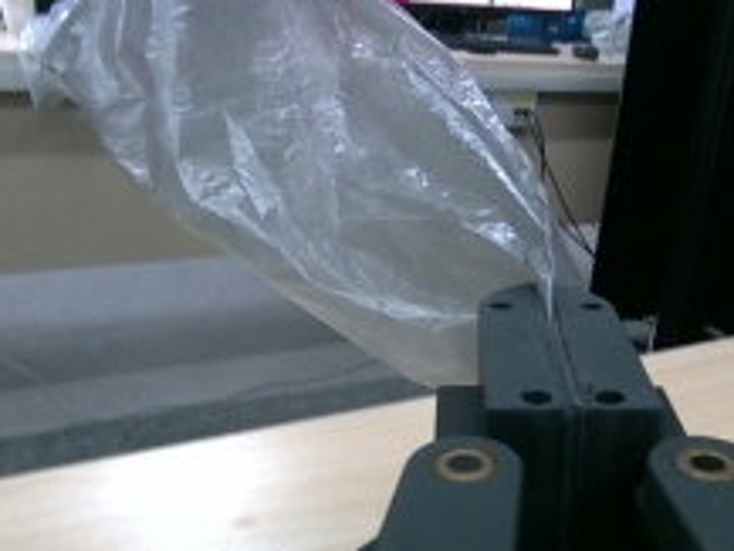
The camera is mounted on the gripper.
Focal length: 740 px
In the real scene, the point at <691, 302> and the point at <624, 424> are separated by 64.5 inches, point to point.
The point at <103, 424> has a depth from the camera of 66.0 inches.
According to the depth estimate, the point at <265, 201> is 5.5 inches from the camera.
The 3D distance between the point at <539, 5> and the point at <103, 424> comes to 60.4 inches.
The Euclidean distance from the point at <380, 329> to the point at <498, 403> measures 2.3 inches.
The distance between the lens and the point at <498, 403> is 3.1 inches.
